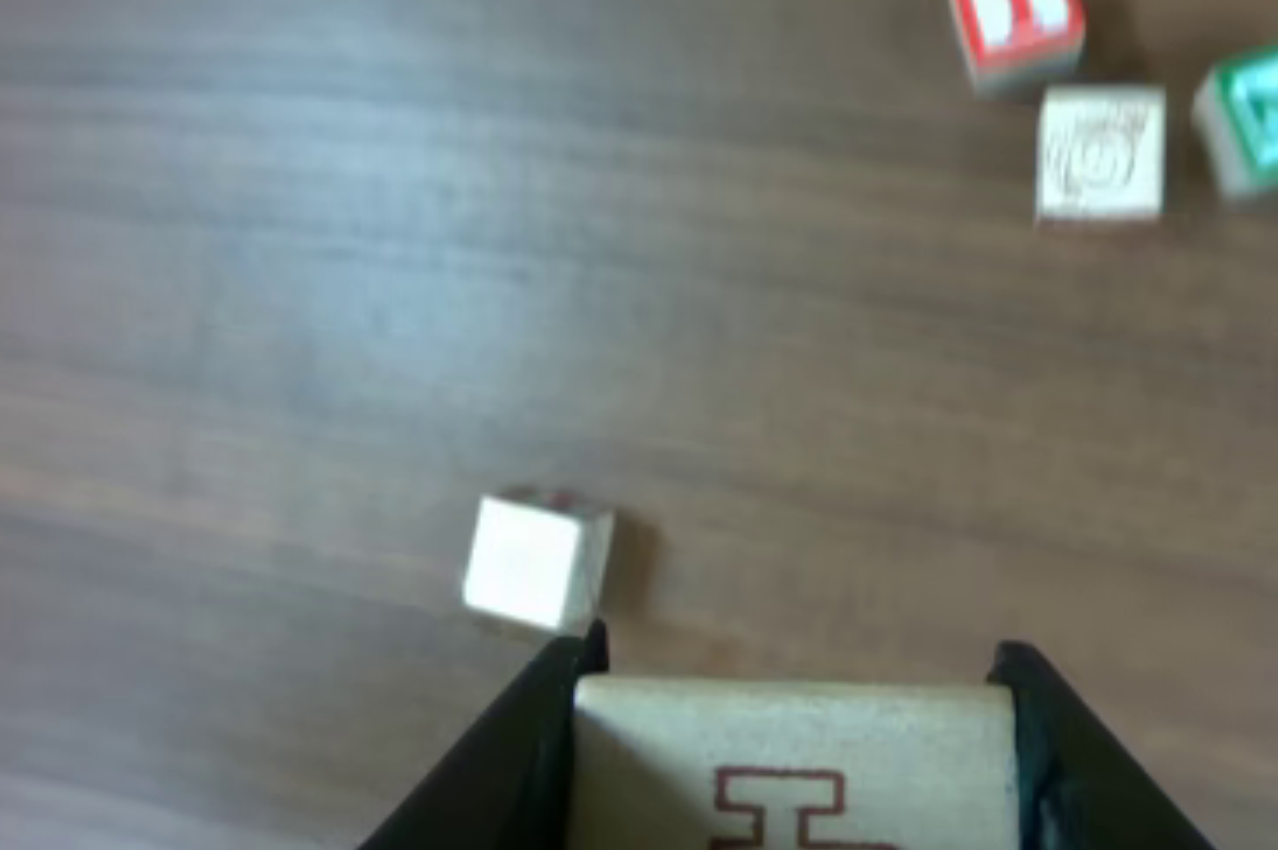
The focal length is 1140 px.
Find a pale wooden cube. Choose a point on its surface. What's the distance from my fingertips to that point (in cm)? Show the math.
Where the fingertips would meet: pixel (795, 697), depth: about 9.5 cm
Pale wooden cube: pixel (540, 529), depth: about 30.9 cm
Forward = object depth - fingertip depth = 30.9 - 9.5 = 21.4 cm
Right of the fingertips: about -7.0 cm
Down from the fingertips: about 3.3 cm
Straight-line distance = sqrt(forward^2 + right^2 + down^2) = sqrt(21.4^2 + (-7.0)^2 + 3.3^2) = 22.8 cm
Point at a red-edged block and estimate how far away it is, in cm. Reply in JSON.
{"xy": [1013, 1], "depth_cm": 29.7}
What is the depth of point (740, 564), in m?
0.329
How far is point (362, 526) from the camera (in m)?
0.351
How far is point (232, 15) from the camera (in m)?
0.373
